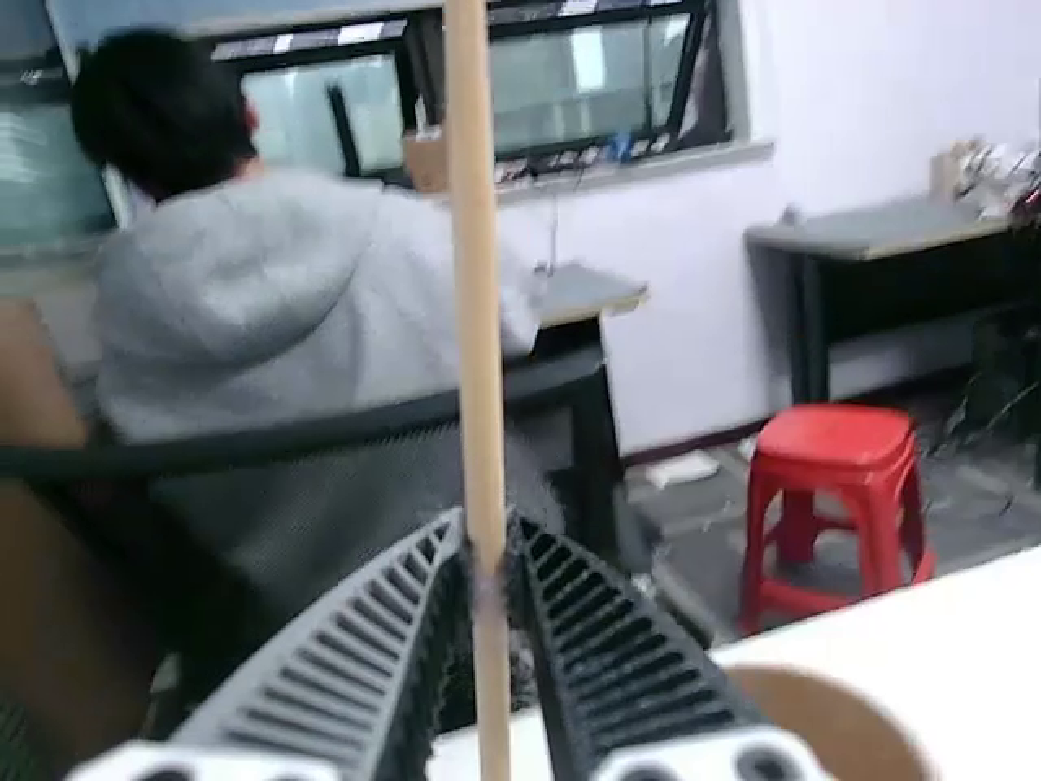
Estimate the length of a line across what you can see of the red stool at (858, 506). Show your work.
Physical span ≈ 37.0 cm
Edge pixels: (746, 523), (919, 498)
Apparent span = sqrt((919 - 746)^2 + (523 - 498)^2) = 175 px
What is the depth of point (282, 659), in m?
0.091
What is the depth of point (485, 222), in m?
0.108
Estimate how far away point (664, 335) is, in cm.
221.3
